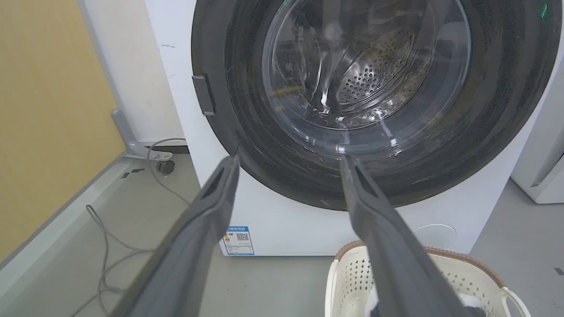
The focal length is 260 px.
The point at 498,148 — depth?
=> roughly 0.37 m
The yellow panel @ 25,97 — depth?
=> roughly 0.70 m
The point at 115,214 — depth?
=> roughly 0.89 m
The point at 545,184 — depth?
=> roughly 0.67 m
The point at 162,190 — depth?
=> roughly 0.97 m
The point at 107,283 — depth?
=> roughly 0.68 m
